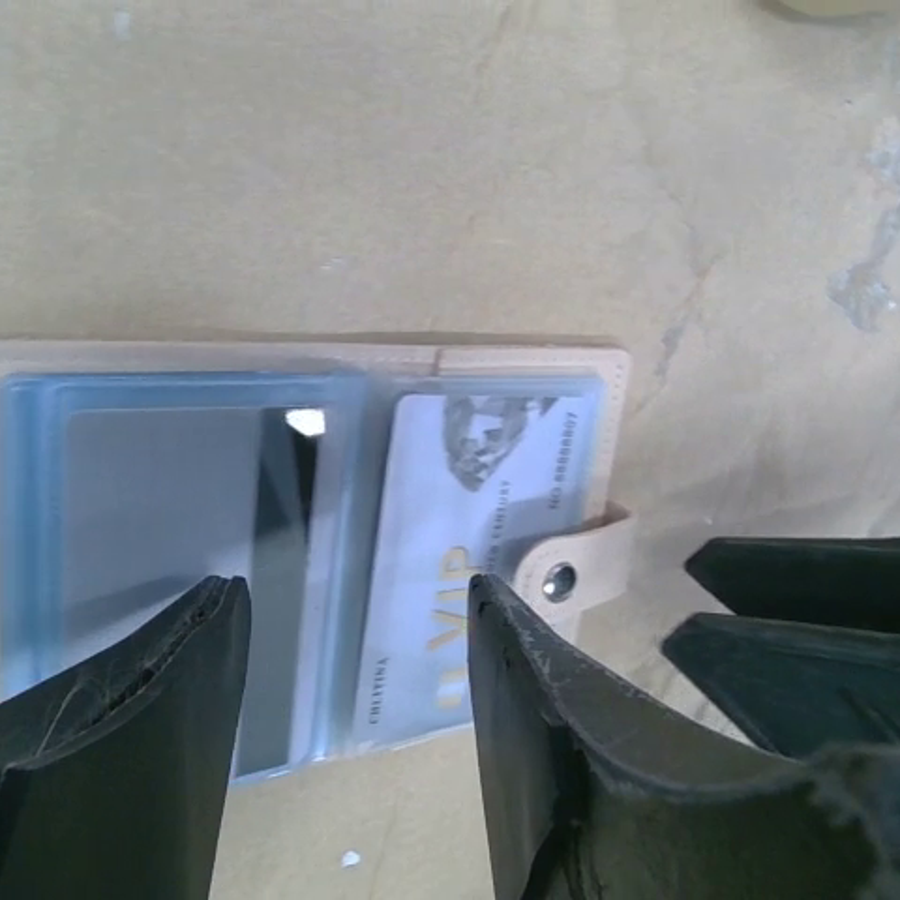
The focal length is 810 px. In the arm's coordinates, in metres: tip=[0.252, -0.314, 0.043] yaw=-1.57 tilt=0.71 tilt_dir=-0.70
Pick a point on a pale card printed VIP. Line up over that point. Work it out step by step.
Pale card printed VIP: at (447, 546)
Going straight down, the gripper lands at: (295, 537)
Offset right in the image ≈ 0.035 m
Offset up in the image ≈ -0.008 m
Image right, in the arm's axes = (cos(yaw), sin(yaw)) = (cos(-1.57), sin(-1.57)) = (0.001, -1.000)
Image up, in the arm's axes = (-sin(yaw), cos(yaw)) = (1.000, 0.001)
Move = offset right · image right + offset up · image up = 0.035 · (0.001, -1.000) + (-0.008) · (1.000, 0.001) = (-0.008, -0.035) m
Target = tip + move = (0.252, -0.314) + (-0.008, -0.035) = (0.244, -0.349) m
Length of the move = √((-0.008)² + (-0.035)²) = 0.036 m
Lined up before the move (within 0.02 m)? 0.036 ≥ 0.02, so no
